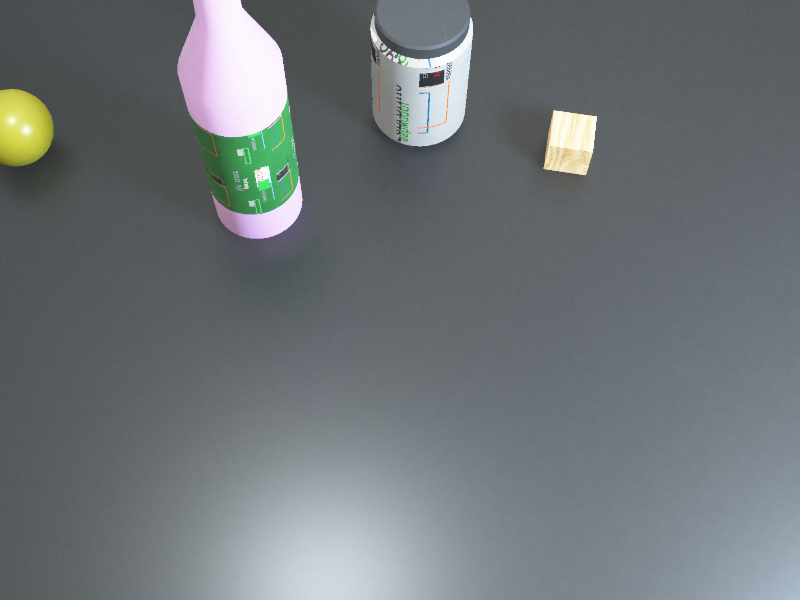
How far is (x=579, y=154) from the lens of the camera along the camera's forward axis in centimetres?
91.3

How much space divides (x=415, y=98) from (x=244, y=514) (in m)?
0.368

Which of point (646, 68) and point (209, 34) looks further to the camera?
point (646, 68)

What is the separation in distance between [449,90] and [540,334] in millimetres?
219

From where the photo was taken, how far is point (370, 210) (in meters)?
0.922

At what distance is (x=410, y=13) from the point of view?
848 mm

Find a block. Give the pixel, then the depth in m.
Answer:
[570, 142], 0.910 m

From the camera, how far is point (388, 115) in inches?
36.29

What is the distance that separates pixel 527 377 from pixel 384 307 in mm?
132

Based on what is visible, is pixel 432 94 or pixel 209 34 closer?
pixel 209 34

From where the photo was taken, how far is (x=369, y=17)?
102.1 cm

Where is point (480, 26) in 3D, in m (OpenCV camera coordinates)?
(0.078, -0.265, 1.016)

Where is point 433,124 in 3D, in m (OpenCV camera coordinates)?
(0.029, -0.154, 0.920)

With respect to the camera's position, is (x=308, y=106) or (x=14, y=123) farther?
(x=308, y=106)

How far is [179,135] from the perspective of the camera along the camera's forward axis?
0.957 metres

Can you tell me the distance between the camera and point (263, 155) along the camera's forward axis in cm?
80.5

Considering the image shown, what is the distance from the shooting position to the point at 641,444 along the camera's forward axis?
828 mm

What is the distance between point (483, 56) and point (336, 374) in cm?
35.3
